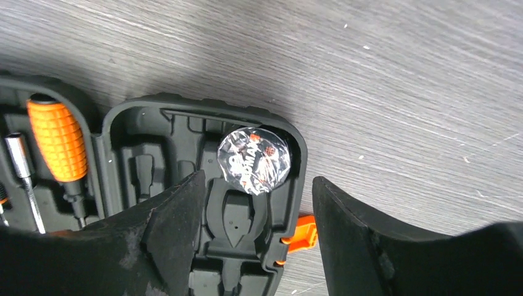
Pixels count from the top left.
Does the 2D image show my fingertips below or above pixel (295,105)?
In the 2D image, the fingertips are below pixel (295,105).
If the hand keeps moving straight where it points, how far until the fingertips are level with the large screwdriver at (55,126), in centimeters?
4.0 cm forward.
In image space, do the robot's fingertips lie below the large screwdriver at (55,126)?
Yep.
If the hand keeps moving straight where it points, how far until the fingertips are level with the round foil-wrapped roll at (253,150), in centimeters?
3.7 cm forward.
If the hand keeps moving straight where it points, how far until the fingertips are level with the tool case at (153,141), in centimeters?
5.0 cm forward.
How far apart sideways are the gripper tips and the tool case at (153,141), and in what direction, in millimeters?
Best guess: 80 mm to the left.
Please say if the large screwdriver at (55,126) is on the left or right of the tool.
For the large screwdriver at (55,126), it's left.
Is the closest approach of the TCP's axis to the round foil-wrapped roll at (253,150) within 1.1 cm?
Nope.
